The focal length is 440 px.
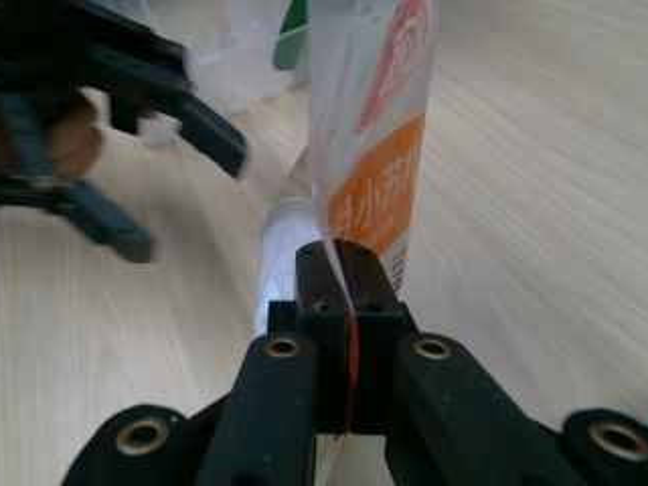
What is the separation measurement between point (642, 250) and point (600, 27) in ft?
0.771

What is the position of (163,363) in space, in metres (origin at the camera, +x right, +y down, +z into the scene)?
(-0.085, 0.064, 0.226)

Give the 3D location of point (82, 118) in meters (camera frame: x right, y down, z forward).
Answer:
(-0.127, -0.065, 0.220)

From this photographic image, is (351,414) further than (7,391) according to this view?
No

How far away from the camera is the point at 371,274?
0.091 meters

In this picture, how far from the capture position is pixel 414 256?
252mm

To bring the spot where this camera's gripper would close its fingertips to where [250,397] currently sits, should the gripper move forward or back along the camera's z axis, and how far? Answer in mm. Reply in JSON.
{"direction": "back", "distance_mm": 54}

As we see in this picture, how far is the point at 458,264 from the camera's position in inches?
9.67

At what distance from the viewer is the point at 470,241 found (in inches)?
9.99

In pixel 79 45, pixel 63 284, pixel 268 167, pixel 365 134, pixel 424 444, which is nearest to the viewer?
pixel 424 444

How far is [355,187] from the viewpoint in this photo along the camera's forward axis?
0.366 feet

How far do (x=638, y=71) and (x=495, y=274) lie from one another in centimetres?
21.4

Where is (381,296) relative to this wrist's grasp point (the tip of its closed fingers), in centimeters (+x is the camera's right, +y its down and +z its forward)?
(1.1, 0.3, -3.1)

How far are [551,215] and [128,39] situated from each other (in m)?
0.244

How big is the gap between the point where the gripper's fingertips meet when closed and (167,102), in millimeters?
137

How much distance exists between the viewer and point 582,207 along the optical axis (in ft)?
0.855

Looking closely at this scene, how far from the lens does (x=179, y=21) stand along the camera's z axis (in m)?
0.407

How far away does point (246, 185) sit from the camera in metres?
0.306

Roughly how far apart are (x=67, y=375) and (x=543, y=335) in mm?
244

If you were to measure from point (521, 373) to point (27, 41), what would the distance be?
26.5 cm

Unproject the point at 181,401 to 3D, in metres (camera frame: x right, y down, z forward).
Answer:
(-0.071, 0.079, 0.212)

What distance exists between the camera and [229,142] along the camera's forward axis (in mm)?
203

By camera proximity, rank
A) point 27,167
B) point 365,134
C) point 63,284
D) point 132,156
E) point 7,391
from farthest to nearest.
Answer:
point 132,156, point 63,284, point 7,391, point 27,167, point 365,134

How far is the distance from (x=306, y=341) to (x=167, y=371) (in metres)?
0.178

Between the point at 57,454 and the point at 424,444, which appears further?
the point at 57,454

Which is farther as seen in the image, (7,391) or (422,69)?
(7,391)

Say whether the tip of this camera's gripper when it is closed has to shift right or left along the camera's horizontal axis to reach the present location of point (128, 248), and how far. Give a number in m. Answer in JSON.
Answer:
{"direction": "left", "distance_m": 0.075}
